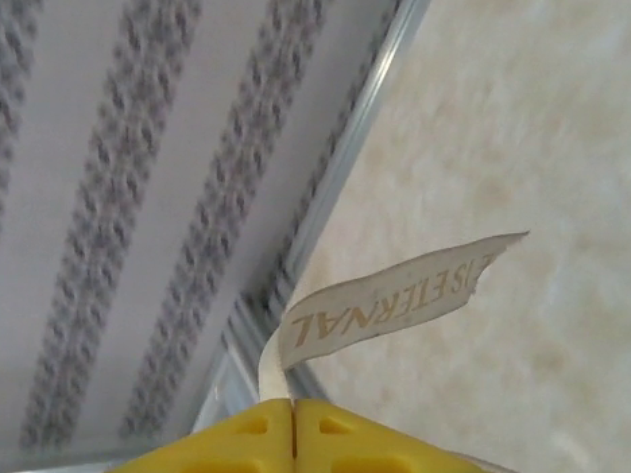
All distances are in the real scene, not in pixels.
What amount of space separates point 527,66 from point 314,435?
0.393 meters

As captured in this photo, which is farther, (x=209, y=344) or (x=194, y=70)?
(x=209, y=344)

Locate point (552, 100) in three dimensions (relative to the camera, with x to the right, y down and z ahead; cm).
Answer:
(16.8, -9.7, 38.3)

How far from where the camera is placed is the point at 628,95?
342 millimetres

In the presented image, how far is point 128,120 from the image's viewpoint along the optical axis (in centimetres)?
51.9

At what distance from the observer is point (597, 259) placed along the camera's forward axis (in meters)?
0.349

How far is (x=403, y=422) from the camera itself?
46.7 centimetres

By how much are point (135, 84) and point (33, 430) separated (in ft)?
1.599

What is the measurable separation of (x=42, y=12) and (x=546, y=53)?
40.7 cm

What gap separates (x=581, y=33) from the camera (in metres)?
0.370

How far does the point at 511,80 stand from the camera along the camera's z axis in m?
0.412

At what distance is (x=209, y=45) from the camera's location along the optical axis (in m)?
0.517

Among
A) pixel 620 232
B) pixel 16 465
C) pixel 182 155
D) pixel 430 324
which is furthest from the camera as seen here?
pixel 16 465

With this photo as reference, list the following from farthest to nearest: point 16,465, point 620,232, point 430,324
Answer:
point 16,465 → point 430,324 → point 620,232

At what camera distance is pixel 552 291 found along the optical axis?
37.1 cm

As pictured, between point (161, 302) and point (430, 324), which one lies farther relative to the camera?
point (161, 302)

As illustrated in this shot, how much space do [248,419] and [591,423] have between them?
13.02 inches

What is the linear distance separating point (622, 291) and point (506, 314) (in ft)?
0.271

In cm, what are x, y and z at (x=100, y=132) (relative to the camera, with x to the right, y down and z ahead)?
(-21.3, -10.3, 51.2)

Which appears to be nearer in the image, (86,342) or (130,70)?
(130,70)

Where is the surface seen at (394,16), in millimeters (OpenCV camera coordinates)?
(88, -246, 594)

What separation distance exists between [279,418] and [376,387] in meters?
0.434

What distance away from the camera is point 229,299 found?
2.354 feet
